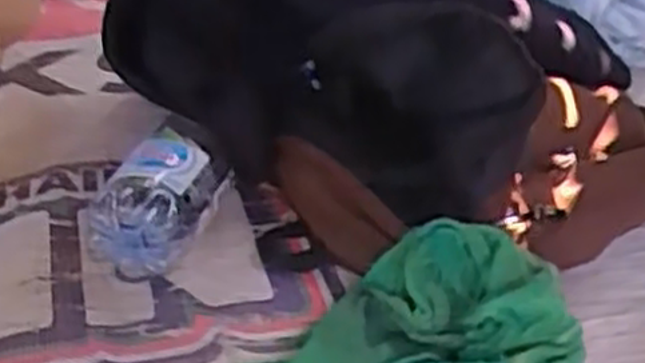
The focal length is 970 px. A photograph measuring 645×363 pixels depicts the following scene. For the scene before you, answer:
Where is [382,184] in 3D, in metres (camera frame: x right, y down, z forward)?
(0.051, 0.003, 0.824)

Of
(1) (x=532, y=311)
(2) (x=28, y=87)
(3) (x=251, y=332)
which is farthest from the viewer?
(2) (x=28, y=87)

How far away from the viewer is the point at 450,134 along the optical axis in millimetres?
835

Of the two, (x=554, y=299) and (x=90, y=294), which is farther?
(x=90, y=294)

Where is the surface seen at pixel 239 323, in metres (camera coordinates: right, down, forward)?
(-0.063, 0.108, 0.735)

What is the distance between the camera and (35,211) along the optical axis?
0.84 meters

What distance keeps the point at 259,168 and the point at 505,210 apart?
221 mm

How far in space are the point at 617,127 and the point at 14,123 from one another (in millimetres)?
627

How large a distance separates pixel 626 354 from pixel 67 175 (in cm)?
50.8

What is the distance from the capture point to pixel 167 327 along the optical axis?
723 millimetres

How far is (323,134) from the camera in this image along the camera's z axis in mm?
850

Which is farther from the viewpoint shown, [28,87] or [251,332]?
[28,87]

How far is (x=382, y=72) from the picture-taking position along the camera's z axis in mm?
940

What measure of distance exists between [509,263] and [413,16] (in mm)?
264

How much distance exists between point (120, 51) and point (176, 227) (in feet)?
0.86

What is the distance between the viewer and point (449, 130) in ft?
2.76

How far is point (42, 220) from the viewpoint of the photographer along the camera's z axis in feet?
2.71

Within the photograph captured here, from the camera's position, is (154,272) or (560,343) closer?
(560,343)

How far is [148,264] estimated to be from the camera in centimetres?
74.4

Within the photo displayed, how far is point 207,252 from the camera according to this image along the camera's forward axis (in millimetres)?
808

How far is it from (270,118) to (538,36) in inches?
10.93

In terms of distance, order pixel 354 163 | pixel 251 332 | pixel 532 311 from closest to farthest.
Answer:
1. pixel 532 311
2. pixel 251 332
3. pixel 354 163

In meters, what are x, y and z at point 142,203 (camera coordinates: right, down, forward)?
(-0.143, 0.017, 0.766)
